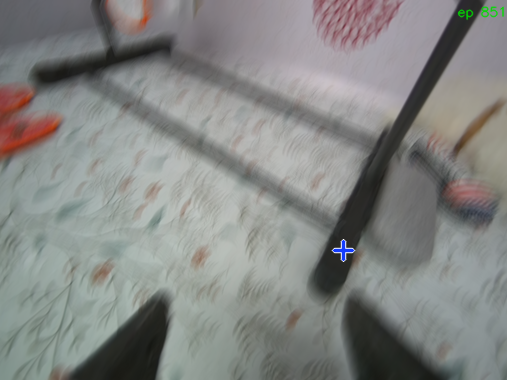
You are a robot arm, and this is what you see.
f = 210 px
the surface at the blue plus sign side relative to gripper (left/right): right
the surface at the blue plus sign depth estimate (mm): 206
